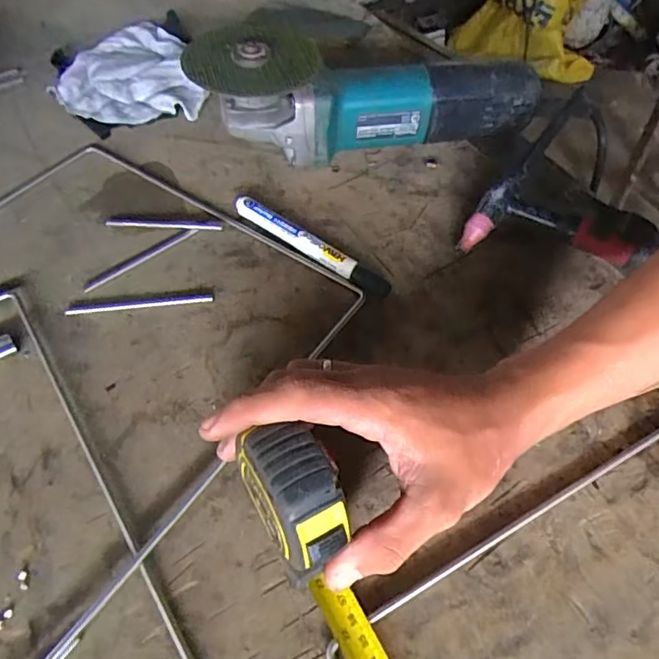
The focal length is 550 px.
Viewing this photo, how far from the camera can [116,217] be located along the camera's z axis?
1.426 feet

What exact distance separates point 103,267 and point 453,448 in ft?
0.944

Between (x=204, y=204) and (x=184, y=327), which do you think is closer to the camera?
(x=184, y=327)

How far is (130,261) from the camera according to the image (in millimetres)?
405

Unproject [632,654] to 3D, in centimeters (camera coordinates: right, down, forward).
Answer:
(14.2, 15.2, 25.6)

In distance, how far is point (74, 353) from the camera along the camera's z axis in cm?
35.8

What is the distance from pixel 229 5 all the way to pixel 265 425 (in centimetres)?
58.9

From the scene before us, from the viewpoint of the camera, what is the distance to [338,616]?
25.9 cm

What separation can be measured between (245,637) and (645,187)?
4.974ft

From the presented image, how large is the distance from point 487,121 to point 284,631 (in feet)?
1.351

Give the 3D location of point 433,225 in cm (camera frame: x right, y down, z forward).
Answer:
(8.2, -8.2, 43.1)

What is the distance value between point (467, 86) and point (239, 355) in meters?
0.290

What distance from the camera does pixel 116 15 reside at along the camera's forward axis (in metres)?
0.696

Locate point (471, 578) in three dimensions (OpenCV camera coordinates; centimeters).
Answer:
(7.2, 12.6, 27.6)

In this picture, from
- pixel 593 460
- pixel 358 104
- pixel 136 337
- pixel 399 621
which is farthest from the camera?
pixel 358 104

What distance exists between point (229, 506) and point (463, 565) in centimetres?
12.7

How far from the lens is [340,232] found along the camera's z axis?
424 mm

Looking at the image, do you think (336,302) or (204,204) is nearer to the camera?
(336,302)

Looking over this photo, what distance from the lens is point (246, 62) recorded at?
39.9 cm

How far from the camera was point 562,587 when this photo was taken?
0.896ft

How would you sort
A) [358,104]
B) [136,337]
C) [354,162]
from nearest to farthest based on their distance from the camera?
[136,337] < [358,104] < [354,162]

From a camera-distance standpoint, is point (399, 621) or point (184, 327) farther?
point (184, 327)

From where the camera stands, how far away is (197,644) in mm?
259
